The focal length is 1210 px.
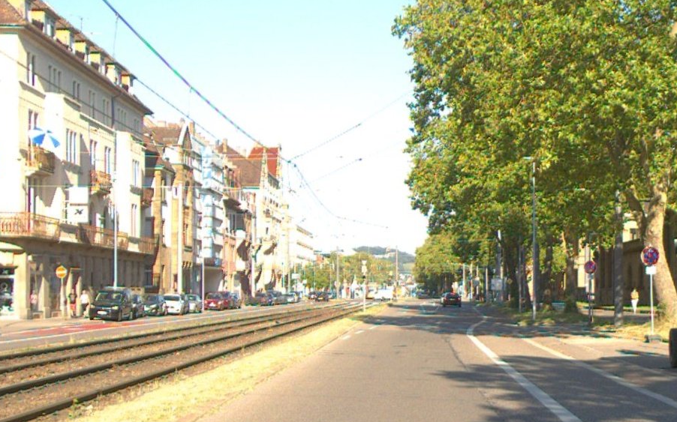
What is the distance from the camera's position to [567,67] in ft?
113

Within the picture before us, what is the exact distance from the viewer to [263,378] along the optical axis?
65.5 ft

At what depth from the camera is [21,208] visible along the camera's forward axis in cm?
6942

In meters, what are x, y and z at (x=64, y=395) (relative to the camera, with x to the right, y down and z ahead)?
(-4.15, 2.68, 18.68)

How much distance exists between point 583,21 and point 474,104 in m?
14.0

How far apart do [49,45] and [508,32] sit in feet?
134

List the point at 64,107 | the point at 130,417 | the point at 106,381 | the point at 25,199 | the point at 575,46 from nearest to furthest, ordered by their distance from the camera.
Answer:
the point at 130,417
the point at 106,381
the point at 575,46
the point at 25,199
the point at 64,107

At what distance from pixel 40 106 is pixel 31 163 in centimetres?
360

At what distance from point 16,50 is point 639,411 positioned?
193 feet

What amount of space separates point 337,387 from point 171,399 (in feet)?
11.6

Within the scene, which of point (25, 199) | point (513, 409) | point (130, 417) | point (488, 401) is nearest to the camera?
point (130, 417)

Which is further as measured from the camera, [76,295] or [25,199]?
[76,295]

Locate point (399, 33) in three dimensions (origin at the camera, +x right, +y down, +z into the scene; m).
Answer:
(2.08, -5.74, 41.42)

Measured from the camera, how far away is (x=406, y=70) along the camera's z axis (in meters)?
43.1

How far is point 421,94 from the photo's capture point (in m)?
43.9

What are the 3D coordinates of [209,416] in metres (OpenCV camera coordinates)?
(-1.53, 2.34, 14.52)

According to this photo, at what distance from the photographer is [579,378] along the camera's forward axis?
22528 millimetres

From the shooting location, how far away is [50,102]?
74288 mm

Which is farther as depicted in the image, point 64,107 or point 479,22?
point 64,107

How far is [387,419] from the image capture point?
14504 millimetres

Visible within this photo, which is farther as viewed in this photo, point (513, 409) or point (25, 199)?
point (25, 199)

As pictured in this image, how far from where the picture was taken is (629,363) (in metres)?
26.6

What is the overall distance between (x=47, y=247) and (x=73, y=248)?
567 centimetres
